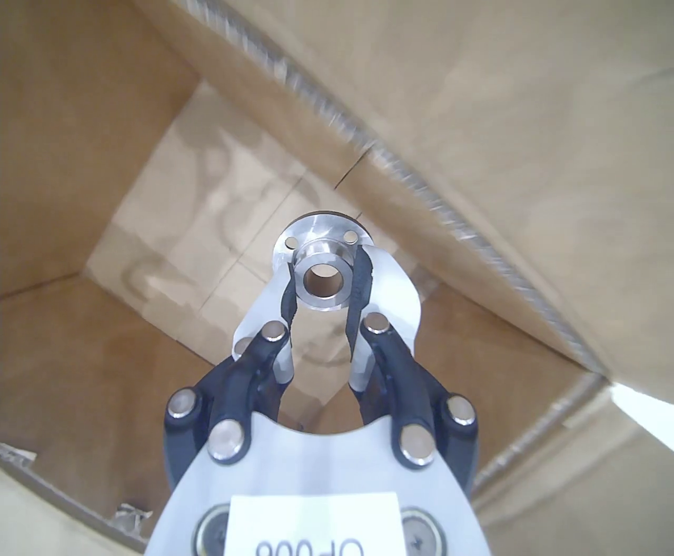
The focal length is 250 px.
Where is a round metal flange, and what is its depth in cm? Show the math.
Position in the image: (319, 244)
Edges: (300, 300), (337, 213)
Size in the image = √((337 − 300)² + (300 − 213)²) = 95 px
Real size ≈ 4.9 cm
Depth = focal length × real size ÷ size in the image = 250 × 4.9 ÷ 95 = 12.9 cm
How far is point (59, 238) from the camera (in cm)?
18.9
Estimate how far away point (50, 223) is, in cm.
17.1
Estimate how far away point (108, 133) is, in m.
0.161
